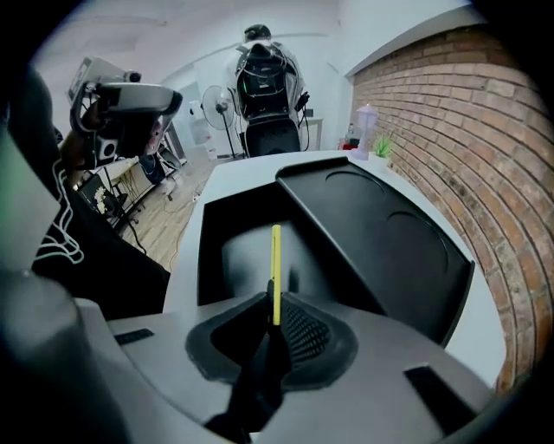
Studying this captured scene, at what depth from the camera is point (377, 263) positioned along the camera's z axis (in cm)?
8.4

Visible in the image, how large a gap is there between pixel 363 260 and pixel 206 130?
10.423 feet

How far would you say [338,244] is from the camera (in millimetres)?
101

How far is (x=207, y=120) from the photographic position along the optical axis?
5.954 feet

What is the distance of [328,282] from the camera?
13.5 centimetres

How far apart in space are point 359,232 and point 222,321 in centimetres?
12.1

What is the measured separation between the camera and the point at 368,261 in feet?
0.285

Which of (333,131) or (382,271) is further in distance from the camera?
(333,131)

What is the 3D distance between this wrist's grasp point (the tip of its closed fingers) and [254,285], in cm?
4.5

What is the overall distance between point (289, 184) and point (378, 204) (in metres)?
0.109

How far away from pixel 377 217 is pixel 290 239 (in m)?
0.111

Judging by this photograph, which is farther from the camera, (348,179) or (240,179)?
(240,179)

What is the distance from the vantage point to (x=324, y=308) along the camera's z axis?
7.1cm

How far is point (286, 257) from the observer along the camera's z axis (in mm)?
165

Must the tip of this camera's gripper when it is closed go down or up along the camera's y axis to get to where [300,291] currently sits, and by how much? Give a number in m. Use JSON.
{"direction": "down", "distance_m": 0.023}

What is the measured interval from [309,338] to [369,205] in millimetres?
135

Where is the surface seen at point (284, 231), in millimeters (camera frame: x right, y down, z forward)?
(11, 12, 193)

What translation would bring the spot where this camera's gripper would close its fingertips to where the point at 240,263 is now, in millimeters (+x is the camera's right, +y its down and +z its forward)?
(-41, -1, 57)

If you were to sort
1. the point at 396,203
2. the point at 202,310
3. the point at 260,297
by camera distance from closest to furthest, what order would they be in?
the point at 202,310 < the point at 260,297 < the point at 396,203

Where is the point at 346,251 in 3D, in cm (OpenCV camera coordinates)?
(5.5, 2.2, 9.6)

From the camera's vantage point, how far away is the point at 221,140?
2.264 m

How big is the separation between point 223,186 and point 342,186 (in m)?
0.278

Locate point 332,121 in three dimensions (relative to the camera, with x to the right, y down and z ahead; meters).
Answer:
(0.858, -1.563, 1.635)

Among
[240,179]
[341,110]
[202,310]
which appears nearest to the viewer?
[202,310]

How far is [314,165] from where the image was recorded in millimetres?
185

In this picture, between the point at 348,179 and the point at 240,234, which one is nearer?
the point at 348,179

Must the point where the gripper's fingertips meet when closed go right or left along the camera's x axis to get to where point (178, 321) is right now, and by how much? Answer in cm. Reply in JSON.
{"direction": "left", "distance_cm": 3.9}
